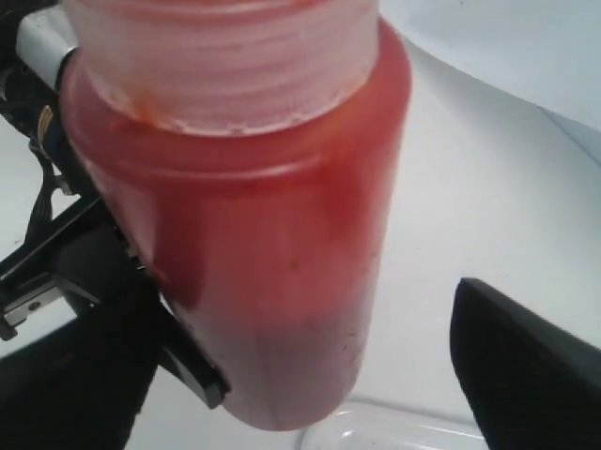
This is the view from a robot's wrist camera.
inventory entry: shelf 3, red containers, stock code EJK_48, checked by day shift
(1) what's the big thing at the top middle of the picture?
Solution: a red plastic bottle
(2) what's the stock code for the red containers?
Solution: EJK_48
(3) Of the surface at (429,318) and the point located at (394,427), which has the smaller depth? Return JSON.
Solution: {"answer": "point located at (394,427)"}
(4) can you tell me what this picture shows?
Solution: a close-up from a gripper camera of a red bottle over a white surface, with black mechanical parts to the left and blurry dark gripper fingers at the bottom.
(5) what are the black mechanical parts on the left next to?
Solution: they're right next to the red bottle.
